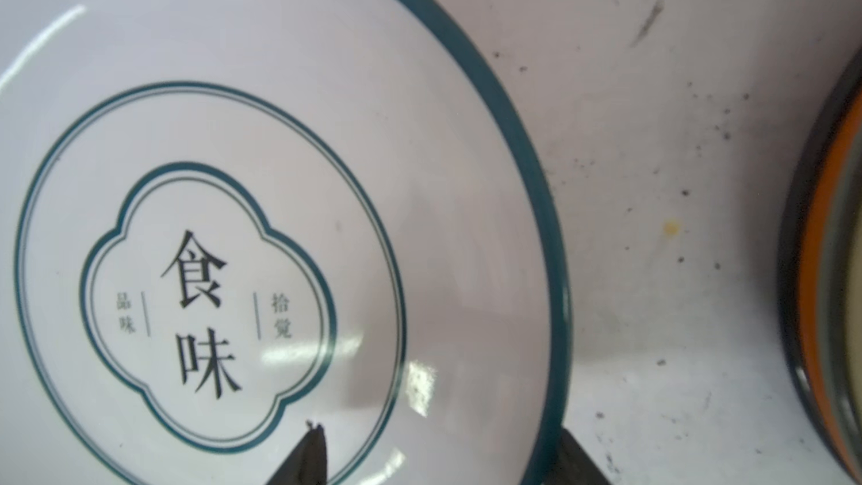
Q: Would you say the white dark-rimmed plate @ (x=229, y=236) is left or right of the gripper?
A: left
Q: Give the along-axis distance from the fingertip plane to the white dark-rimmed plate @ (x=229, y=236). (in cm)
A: 3.1 cm
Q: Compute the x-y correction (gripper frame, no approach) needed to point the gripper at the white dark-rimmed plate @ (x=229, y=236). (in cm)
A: 5.4 cm to the left, then 3.9 cm up
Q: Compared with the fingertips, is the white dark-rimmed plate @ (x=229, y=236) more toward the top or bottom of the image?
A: top
